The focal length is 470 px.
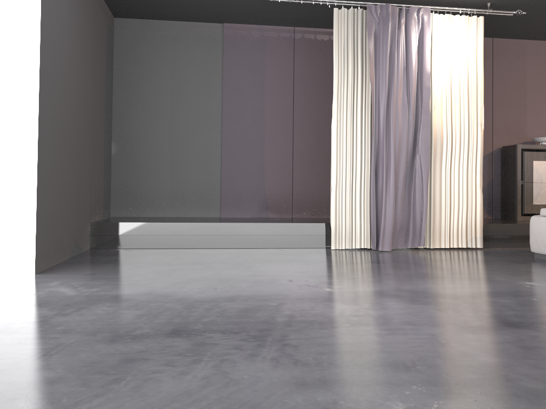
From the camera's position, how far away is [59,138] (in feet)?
13.9

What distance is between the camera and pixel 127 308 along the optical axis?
267 cm

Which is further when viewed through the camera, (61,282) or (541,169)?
(541,169)

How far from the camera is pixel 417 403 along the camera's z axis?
1.52 m

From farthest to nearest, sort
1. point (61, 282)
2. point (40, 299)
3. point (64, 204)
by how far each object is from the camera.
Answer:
point (64, 204), point (61, 282), point (40, 299)

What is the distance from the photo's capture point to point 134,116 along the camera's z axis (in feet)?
21.0

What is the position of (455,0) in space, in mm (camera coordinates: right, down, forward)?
(2204, -2180, 5700)

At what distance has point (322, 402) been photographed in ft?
4.97

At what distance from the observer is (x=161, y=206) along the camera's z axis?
6.43m

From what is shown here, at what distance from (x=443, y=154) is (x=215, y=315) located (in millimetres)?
4072

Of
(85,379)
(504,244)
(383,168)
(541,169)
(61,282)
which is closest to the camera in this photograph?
(85,379)

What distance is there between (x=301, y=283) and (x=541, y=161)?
4904mm

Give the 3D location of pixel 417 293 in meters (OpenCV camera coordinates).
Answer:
(0.97, 0.75, 3.18)

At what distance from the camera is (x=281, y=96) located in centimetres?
664

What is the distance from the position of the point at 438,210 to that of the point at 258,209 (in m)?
2.36

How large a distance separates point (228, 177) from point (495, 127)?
13.2ft

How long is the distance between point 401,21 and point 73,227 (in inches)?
167

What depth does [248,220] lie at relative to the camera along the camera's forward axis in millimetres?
5909

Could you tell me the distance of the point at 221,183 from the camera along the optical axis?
653 cm

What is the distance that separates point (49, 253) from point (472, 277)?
3.51m

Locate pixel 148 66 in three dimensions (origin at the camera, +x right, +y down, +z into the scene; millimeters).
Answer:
(-1699, -1562, 6443)

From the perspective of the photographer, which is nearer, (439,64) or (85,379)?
(85,379)

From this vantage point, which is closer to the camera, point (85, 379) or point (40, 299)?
point (85, 379)
